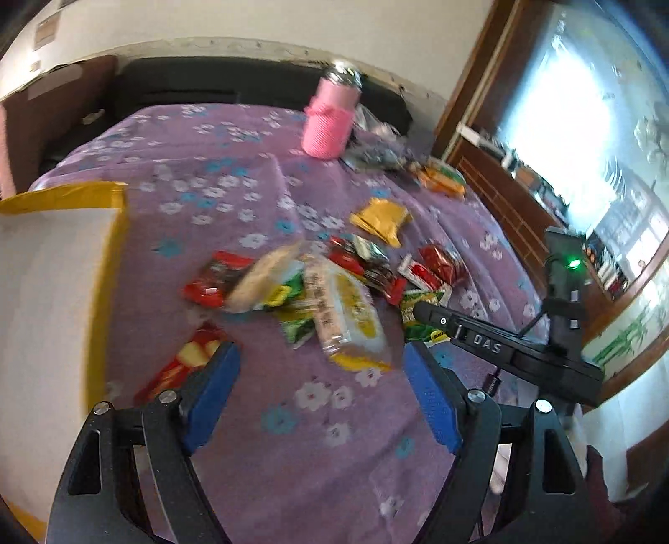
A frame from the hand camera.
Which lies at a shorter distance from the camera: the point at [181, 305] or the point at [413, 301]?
point at [181, 305]

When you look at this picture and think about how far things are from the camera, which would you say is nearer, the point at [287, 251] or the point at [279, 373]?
point at [279, 373]

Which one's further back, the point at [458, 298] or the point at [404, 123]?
point at [404, 123]

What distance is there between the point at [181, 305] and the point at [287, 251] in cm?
9.9

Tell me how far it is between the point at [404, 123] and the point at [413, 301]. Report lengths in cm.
151.7

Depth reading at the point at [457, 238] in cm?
38.5

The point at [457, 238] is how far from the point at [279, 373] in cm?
35.6

